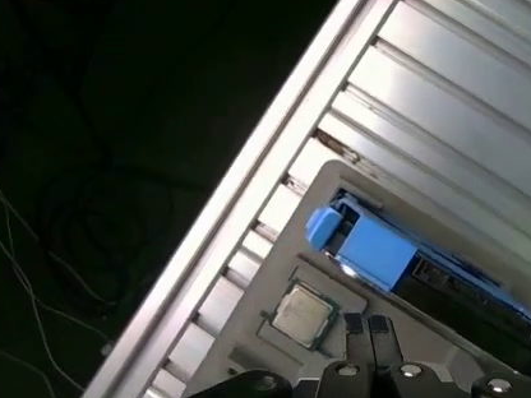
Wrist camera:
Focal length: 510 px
(1) Can I get the width of the processor chip?
Solution: 3.5 cm
(2) depth of the processor chip
Solution: 33.8 cm
